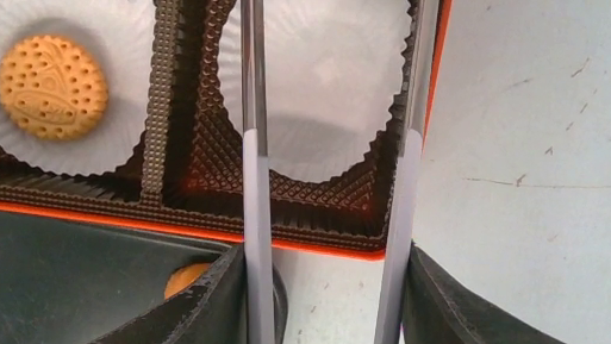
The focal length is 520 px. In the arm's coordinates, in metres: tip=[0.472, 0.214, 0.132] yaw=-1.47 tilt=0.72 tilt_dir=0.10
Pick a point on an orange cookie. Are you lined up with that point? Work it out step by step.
Orange cookie: pixel (51, 83)
Spot straight below the gripper: (328, 195)
Error right in the picture ≈ -0.125 m
Error up in the picture ≈ 0.054 m
Picture right, in the arm's axes = (cos(yaw), sin(yaw)) = (cos(-1.47), sin(-1.47)) = (0.101, -0.995)
Picture up, in the arm's axes = (-sin(yaw), cos(yaw)) = (0.995, 0.101)
Move = error right · picture right + error up · picture up = -0.125 · (0.101, -0.995) + 0.054 · (0.995, 0.101) = (0.041, 0.130) m
Goal = tip + move = (0.472, 0.214) + (0.041, 0.130) = (0.513, 0.344) m
Distance to move = √(0.041² + 0.130²) = 0.136 m
Lined up (within 0.02 m)? 0.136 ≥ 0.02, so no
